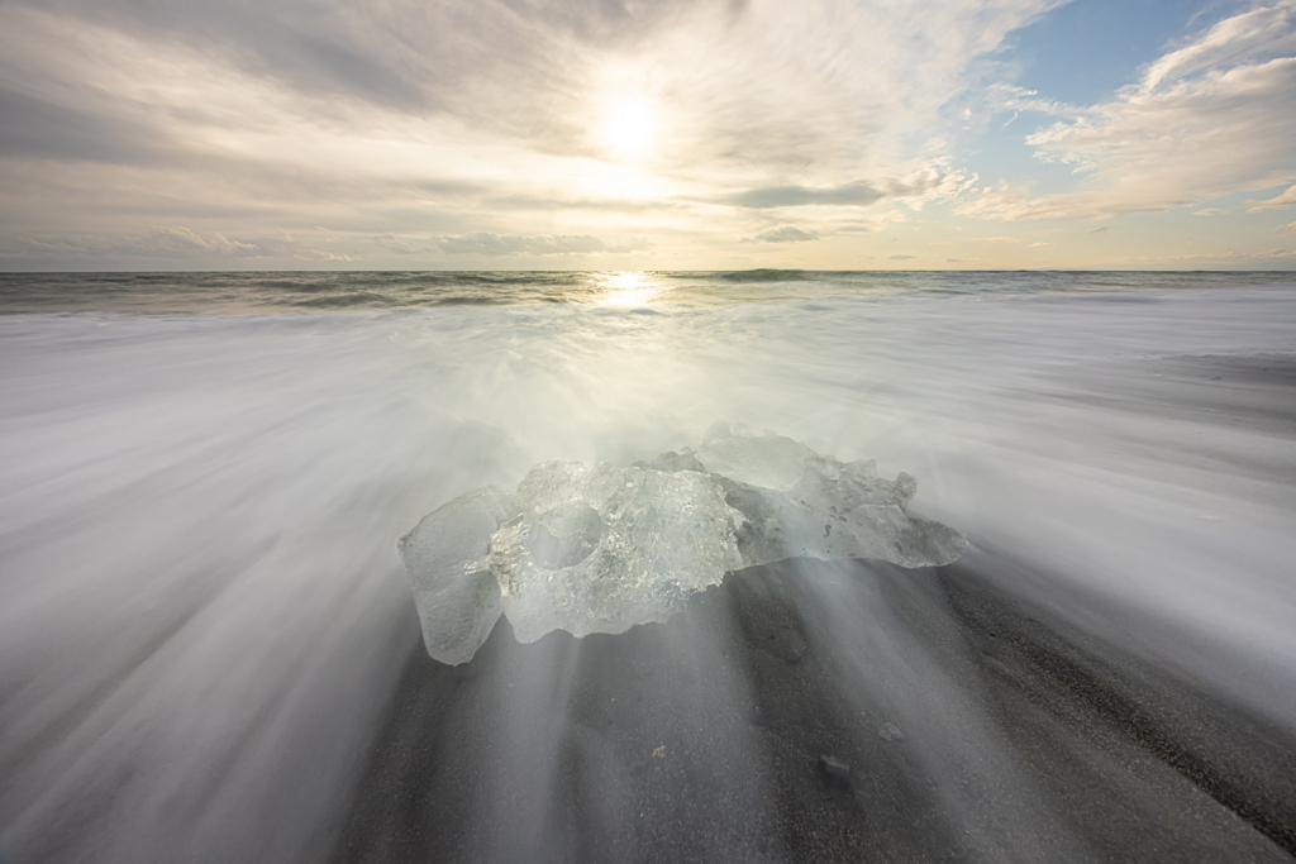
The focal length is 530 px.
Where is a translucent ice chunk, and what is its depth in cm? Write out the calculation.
Location: (649, 536)
Endpoints: (413, 580), (914, 490)
Size in the image = √((914 - 413)² + (580 - 490)²) = 509 px
True size ≈ 75.0 cm
Distance from the camera = focal length × true size / size in the image = 530 × 75.0 / 509 = 78.1 cm
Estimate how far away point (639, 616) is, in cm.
67.5
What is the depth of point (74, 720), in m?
0.580
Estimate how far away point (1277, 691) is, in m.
0.571
